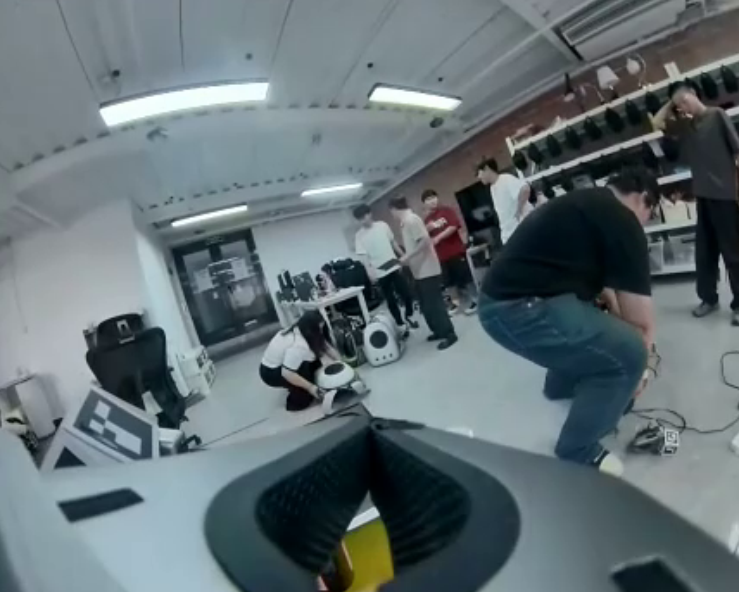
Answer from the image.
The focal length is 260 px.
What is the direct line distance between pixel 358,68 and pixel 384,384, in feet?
10 feet
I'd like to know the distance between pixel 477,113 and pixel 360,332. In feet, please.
12 feet
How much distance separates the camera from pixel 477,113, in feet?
11 feet
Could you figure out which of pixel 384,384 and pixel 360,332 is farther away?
Pixel 360,332
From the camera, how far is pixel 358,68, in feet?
7 feet
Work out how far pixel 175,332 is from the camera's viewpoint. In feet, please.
12 feet
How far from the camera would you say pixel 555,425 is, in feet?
4 feet
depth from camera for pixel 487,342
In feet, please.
8 feet
